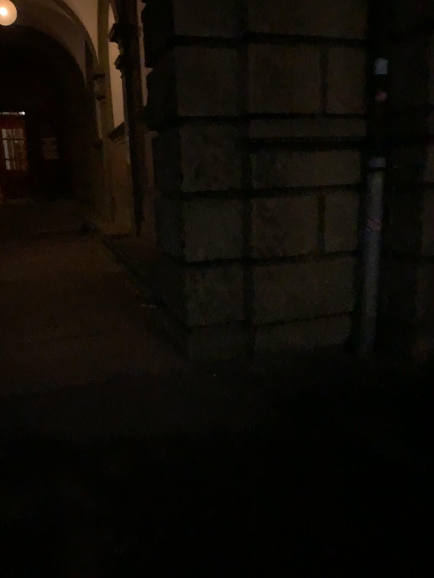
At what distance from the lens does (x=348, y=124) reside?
3.56 m

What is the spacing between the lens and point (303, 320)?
3.81 m

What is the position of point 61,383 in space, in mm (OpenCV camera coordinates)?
(-1110, 726, 3459)

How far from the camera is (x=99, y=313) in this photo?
16.1 feet

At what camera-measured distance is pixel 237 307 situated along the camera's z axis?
370cm

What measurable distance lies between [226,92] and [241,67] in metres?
0.19

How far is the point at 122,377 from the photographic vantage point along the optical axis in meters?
3.54

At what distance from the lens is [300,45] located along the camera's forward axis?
3316 mm

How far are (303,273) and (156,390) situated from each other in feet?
4.63

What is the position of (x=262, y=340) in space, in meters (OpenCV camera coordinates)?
(0.36, 0.45, 3.76)

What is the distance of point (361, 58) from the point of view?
3.46 meters

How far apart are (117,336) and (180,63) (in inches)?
91.9

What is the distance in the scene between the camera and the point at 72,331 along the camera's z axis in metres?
4.43

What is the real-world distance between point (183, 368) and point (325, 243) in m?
1.44

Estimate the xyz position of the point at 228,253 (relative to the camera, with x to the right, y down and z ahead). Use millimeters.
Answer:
(91, -222, 3605)

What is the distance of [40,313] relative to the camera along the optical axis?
488 cm
